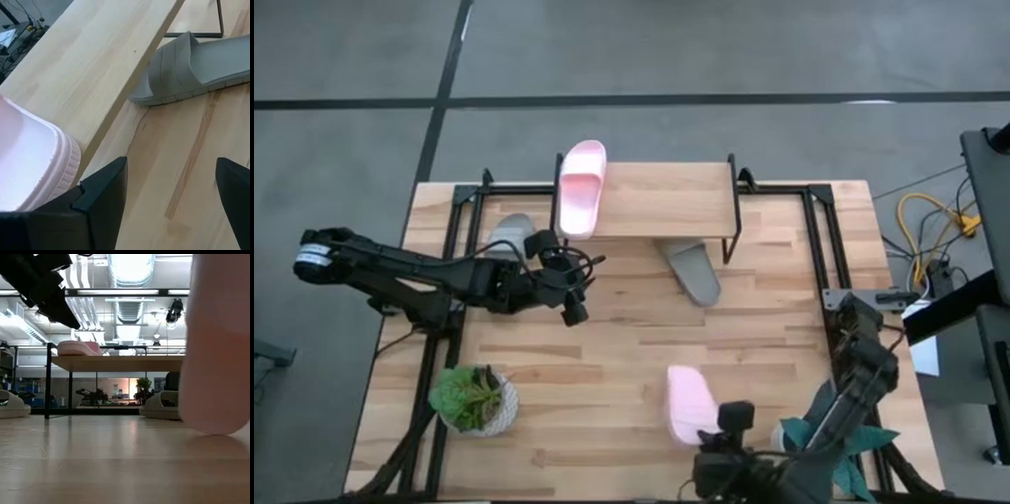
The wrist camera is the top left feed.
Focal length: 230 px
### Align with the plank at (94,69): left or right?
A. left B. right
A.

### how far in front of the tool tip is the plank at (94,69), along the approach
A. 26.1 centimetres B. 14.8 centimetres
B.

